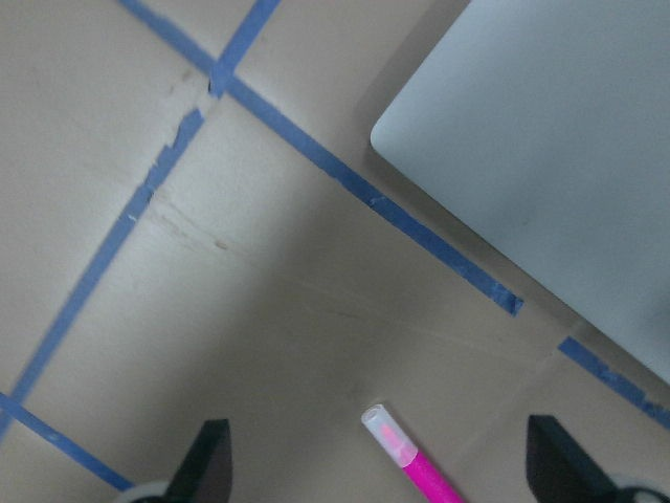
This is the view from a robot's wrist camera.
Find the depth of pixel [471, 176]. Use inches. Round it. 10 in
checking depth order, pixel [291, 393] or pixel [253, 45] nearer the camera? pixel [253, 45]
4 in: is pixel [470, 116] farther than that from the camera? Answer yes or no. yes
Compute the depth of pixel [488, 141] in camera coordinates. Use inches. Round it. 10 in
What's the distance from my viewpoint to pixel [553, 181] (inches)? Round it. 10 in
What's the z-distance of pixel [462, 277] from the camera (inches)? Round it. 11 in
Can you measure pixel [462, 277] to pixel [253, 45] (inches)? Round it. 6 in
